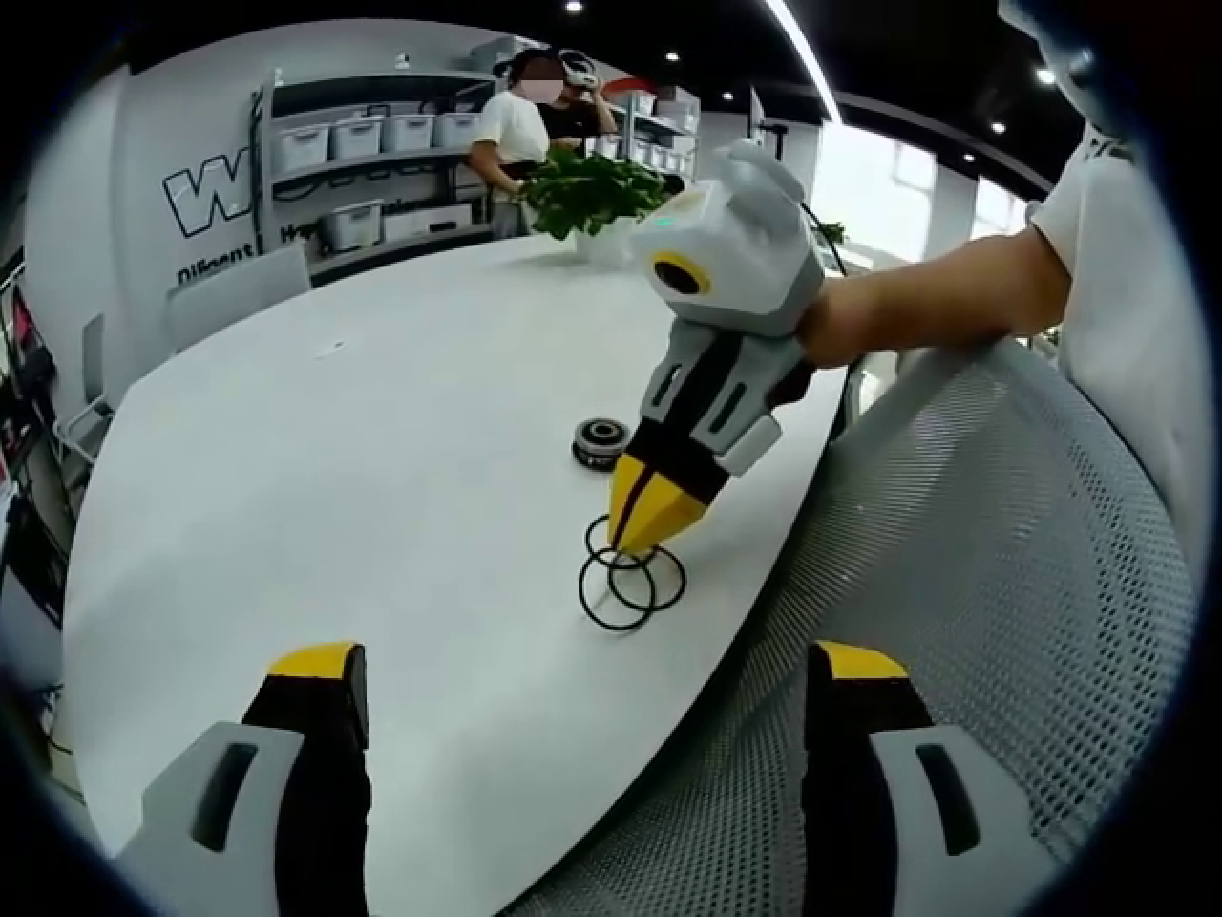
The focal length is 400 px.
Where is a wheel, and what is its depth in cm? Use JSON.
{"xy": [606, 440], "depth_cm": 29.0}
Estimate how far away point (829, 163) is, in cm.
355.3
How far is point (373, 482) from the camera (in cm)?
26.6
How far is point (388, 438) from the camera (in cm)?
30.9
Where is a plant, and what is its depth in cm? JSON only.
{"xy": [594, 191], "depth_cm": 73.9}
